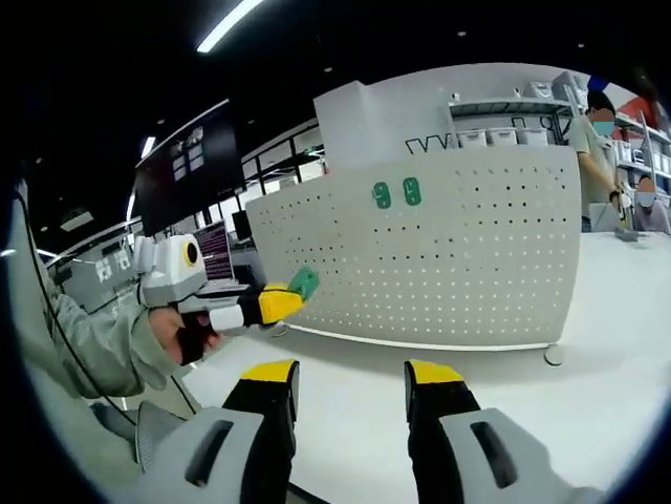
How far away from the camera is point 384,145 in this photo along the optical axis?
2561 mm

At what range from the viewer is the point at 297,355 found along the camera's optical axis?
19.16 inches

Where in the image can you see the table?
[587, 347]

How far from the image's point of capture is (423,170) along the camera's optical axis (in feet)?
1.01

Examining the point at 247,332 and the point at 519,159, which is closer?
the point at 519,159

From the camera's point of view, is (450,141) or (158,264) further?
(450,141)

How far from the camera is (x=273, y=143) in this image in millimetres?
3945

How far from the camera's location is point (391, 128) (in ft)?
8.05

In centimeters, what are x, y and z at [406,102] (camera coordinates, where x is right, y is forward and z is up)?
(73.4, 223.3, 196.8)

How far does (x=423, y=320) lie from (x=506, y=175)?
30.1 centimetres

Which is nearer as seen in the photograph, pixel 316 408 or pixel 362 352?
pixel 316 408

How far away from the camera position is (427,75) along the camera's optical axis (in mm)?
1960

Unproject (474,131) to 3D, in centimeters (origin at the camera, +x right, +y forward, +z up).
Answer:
(118.0, 158.1, 118.1)

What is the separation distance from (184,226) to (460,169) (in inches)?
186.56

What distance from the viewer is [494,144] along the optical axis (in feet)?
5.16

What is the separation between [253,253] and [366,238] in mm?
2384

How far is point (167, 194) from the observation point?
623mm

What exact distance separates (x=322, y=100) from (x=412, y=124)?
4.264 ft
